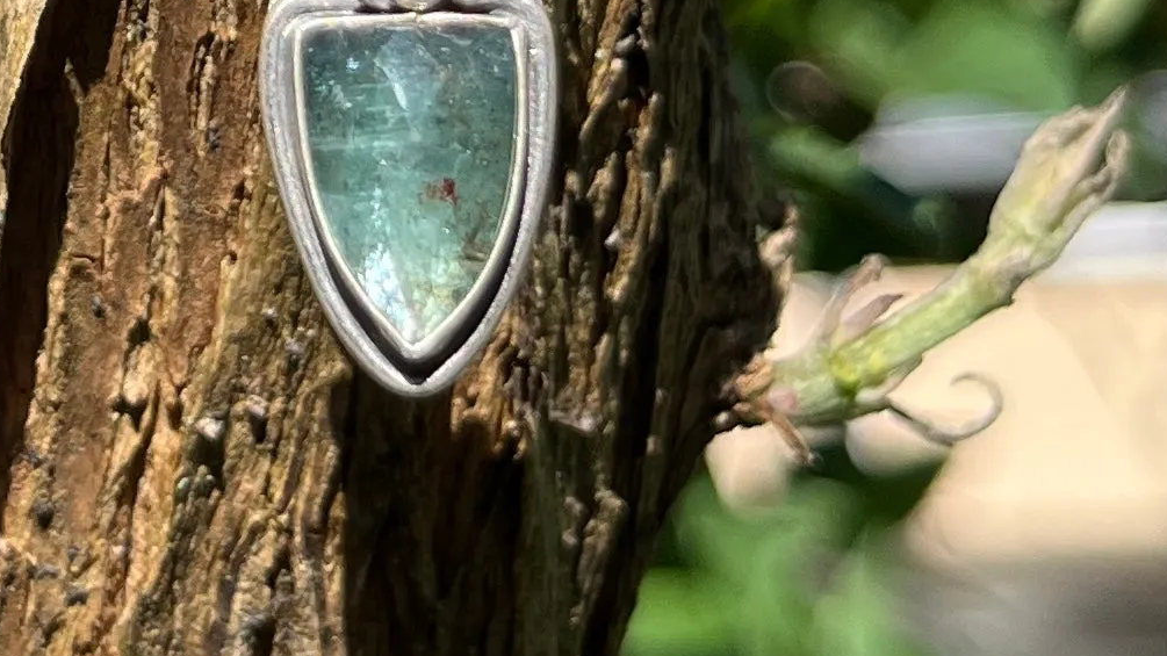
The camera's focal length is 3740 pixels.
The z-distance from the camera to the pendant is 14.9 cm.
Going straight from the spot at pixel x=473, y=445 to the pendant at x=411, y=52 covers 1.9 cm.
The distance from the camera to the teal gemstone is 14.9 cm.
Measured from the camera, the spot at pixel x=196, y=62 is 15.5 cm away.
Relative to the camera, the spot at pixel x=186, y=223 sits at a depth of 15.5 cm.
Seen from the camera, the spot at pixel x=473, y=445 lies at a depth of 15.8 cm.
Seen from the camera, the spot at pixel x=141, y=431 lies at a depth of 15.5 cm.
